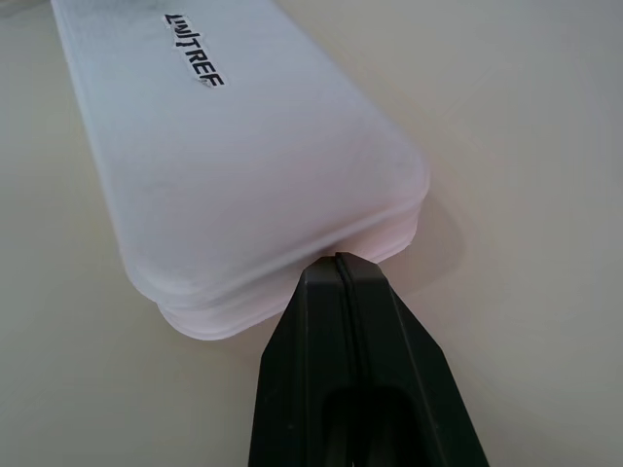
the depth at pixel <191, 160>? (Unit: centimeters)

10.0 centimeters or so.

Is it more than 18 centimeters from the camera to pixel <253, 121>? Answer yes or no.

No.

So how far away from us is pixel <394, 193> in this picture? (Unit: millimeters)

Close to 95 millimeters.

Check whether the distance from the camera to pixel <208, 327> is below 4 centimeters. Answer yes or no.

No.

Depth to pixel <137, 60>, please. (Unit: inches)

Pixel <137, 60> sits about 4.7 inches away.

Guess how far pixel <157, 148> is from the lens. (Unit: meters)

The depth is 0.101 meters.

